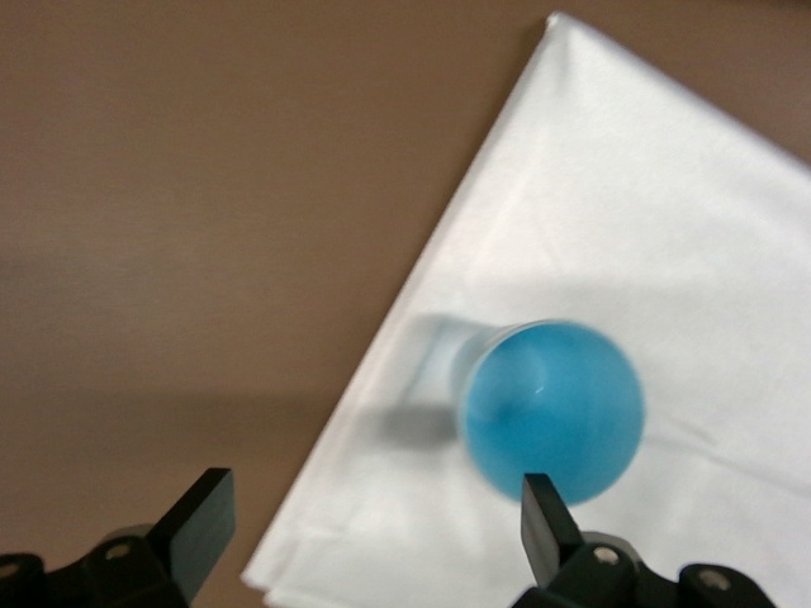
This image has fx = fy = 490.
### How far should you strafe to line up with the blue cup at (554,408) in mm? No need to be exact.
89 mm to the right

### What planar move lines the claw up with the cloth at (660,229), no forward motion in mm? No need to be exact.
157 mm to the right and 98 mm up

### how far is the cloth at (660,229) in front of gripper along the direction its pointing
Use mm. No need to be exact.
Approx. 130 mm

### Is the gripper going to be short of the blue cup at (554,408) even after moving 49 mm in the direction it points?
Yes

